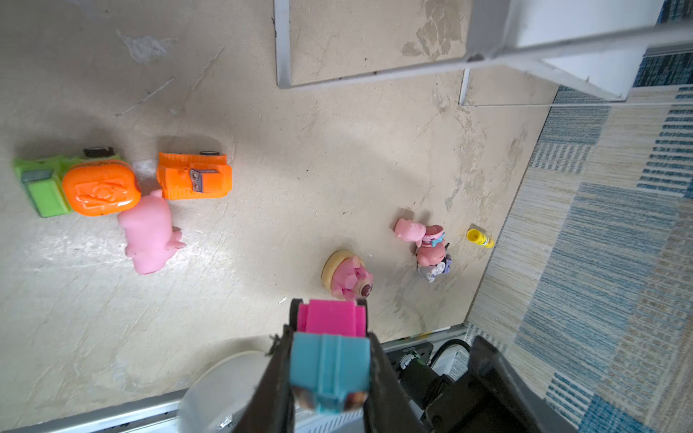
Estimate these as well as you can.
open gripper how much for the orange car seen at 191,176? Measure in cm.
~2.7 cm
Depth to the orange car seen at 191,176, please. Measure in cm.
~15.5 cm
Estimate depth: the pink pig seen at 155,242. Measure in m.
~0.151 m
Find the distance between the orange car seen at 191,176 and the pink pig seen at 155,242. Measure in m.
~0.044 m
